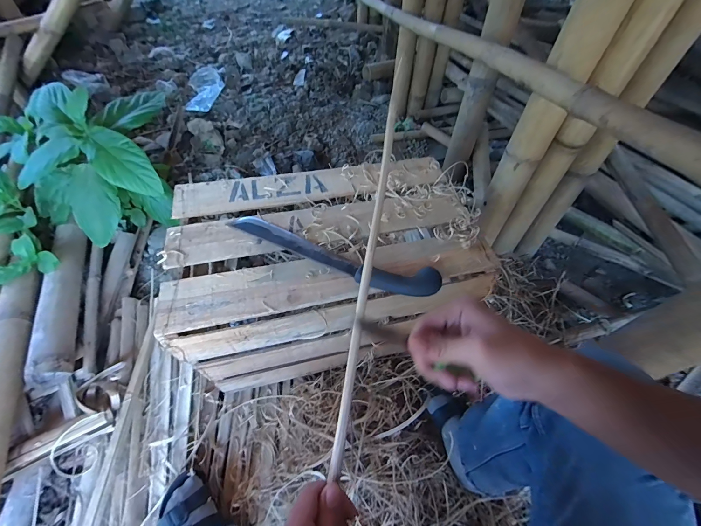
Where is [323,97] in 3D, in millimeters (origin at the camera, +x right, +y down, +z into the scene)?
(-140, -866, 1576)

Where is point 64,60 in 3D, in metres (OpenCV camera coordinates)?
(-1.480, -1.048, 1.561)

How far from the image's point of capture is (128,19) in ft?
6.104

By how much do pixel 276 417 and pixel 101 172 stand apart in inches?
29.32

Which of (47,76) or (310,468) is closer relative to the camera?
(310,468)

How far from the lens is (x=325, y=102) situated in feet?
5.067

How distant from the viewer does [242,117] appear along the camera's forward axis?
4.697 feet

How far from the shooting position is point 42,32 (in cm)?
112.9

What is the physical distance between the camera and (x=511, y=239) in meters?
0.905

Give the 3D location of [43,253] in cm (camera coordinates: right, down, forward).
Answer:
(-79.6, -2.5, 78.2)

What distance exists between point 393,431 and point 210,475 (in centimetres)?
40.1

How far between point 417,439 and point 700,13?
0.958 m

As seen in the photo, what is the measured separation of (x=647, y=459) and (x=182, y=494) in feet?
2.356

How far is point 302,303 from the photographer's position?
19.34 inches

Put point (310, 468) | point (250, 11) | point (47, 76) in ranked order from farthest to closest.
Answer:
1. point (250, 11)
2. point (47, 76)
3. point (310, 468)

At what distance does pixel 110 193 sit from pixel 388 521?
993 mm

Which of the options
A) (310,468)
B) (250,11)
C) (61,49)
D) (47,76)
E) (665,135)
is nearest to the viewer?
(665,135)

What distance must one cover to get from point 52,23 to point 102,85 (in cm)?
33.0

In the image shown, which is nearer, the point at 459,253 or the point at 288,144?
the point at 459,253

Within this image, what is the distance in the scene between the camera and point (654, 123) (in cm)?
36.6

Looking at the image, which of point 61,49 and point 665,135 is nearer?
point 665,135

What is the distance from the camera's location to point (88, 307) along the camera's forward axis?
2.601 feet

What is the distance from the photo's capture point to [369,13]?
6.393ft
